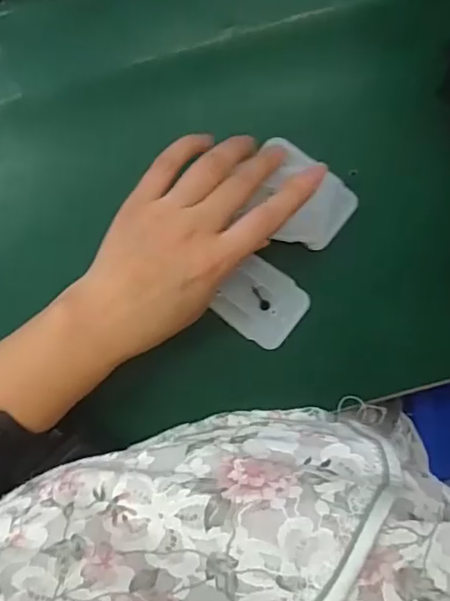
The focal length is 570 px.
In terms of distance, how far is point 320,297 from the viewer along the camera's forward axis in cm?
44.4

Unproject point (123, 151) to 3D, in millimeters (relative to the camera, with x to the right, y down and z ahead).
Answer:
(-67, -99, 365)

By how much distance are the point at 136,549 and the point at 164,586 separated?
19mm

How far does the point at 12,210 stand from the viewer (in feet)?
1.139

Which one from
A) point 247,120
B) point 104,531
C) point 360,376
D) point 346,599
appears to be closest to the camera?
point 346,599

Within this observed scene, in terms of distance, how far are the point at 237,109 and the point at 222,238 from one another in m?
0.129

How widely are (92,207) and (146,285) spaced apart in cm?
9.5

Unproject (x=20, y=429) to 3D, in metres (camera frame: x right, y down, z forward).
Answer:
(-0.111, 0.069, 0.303)

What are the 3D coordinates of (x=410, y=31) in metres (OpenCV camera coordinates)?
(0.114, -0.167, 0.350)

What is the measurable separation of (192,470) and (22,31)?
0.888 feet

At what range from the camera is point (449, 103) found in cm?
35.8

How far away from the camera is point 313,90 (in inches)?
14.97

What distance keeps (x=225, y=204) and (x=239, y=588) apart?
0.602 feet

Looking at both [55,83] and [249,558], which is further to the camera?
[55,83]

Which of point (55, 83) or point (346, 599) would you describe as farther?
point (55, 83)

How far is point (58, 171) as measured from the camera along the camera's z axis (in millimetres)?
352

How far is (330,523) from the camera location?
0.205 metres

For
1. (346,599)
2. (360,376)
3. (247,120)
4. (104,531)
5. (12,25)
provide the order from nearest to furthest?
(346,599) < (104,531) < (12,25) < (247,120) < (360,376)

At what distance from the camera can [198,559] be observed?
219 millimetres

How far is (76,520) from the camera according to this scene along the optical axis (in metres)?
0.227

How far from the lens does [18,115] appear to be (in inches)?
13.27

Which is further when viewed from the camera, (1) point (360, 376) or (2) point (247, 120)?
(1) point (360, 376)

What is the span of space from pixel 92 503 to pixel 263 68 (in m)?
0.285
